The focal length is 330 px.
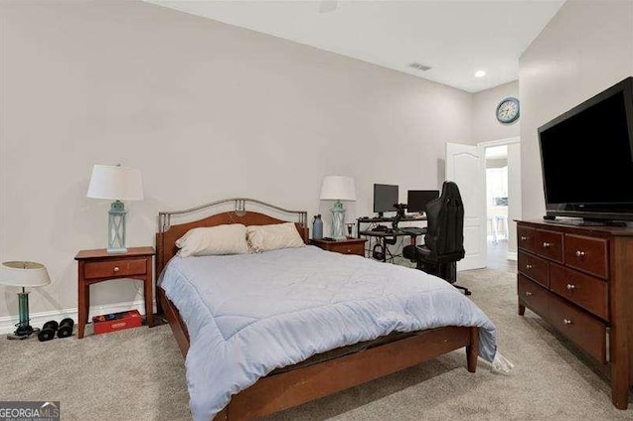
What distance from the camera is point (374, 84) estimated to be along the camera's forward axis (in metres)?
4.65

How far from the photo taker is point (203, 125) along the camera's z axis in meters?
3.47

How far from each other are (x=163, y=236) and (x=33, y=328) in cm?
121

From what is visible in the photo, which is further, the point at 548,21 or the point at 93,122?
the point at 548,21

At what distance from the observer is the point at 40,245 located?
2.84m

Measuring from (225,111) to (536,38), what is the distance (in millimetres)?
3692

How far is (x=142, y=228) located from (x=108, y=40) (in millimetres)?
1777

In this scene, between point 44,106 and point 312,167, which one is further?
point 312,167

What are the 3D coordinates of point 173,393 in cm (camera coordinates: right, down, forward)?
(-79, 102, 184)

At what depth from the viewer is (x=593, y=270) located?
1.88 metres

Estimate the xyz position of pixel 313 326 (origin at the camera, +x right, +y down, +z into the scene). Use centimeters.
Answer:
(-1, 51, 148)

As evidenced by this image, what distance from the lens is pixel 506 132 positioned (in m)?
5.22

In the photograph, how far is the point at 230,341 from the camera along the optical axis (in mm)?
1348

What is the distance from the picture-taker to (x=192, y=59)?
3.42m

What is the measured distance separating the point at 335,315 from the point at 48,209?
2768 mm

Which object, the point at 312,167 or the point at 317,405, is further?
the point at 312,167

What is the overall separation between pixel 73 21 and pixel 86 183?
143 centimetres

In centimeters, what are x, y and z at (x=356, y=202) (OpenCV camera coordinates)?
(54, -11, 451)

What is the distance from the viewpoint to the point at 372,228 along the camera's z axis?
4.60 m

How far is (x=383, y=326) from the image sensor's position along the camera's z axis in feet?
5.33

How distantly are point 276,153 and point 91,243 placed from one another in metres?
2.04

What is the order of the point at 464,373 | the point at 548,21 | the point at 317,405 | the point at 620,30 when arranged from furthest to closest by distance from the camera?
1. the point at 548,21
2. the point at 620,30
3. the point at 464,373
4. the point at 317,405

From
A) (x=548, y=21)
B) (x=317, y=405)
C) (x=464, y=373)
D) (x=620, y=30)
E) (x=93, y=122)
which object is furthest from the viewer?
(x=548, y=21)
